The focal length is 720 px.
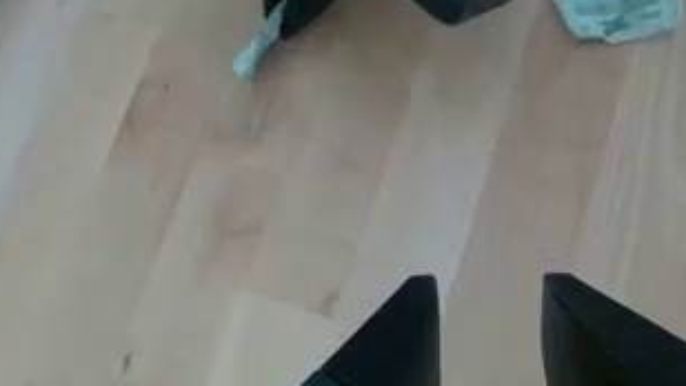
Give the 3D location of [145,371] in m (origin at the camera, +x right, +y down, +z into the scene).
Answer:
(-0.089, 0.081, 0.340)

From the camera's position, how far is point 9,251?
0.376m

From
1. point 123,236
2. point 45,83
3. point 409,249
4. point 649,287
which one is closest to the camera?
point 649,287

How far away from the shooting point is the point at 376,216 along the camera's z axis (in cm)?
33.1

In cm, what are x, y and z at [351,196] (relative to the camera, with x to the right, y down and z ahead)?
(0.5, 0.1, 33.6)

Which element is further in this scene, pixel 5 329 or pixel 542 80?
pixel 5 329

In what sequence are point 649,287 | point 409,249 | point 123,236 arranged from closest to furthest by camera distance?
point 649,287
point 409,249
point 123,236

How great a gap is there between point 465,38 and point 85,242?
21.0 cm

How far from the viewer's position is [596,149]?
0.312 metres

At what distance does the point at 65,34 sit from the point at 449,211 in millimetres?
234

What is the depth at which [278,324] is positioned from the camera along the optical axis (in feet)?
1.080

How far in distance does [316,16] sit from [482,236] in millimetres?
137

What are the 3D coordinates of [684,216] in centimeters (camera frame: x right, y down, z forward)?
(14.6, 1.0, 29.4)

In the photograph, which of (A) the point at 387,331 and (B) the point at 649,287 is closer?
(A) the point at 387,331

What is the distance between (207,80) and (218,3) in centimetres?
4.4

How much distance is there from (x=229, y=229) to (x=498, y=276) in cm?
12.8

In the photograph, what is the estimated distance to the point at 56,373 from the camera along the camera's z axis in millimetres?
352

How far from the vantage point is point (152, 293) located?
0.349 meters

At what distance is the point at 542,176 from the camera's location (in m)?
0.315

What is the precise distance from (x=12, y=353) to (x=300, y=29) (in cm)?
20.8

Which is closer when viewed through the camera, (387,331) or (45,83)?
(387,331)

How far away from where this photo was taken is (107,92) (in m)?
0.387

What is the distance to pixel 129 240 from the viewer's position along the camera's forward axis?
36.0cm
